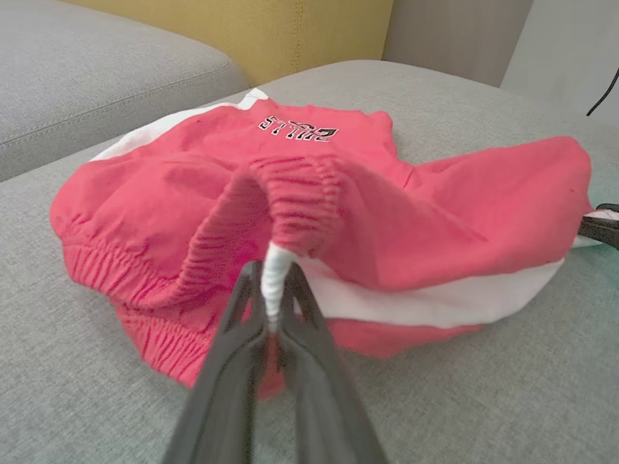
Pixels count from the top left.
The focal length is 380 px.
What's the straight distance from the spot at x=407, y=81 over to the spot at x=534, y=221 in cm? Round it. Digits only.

33

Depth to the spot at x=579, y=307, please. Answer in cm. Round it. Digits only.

22

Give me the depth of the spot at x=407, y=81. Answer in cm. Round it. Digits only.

47

